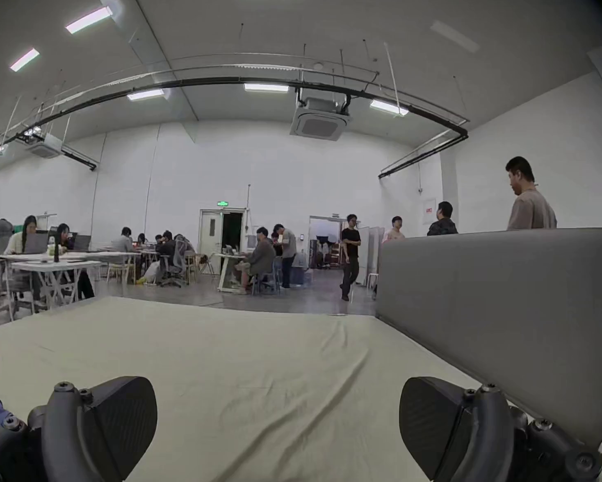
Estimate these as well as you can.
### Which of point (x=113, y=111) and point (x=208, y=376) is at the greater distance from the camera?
For point (x=113, y=111) versus point (x=208, y=376), the deeper object is point (x=113, y=111).

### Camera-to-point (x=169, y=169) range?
Point (x=169, y=169) appears at a camera distance of 6.79 meters.

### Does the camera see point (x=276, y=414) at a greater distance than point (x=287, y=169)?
No

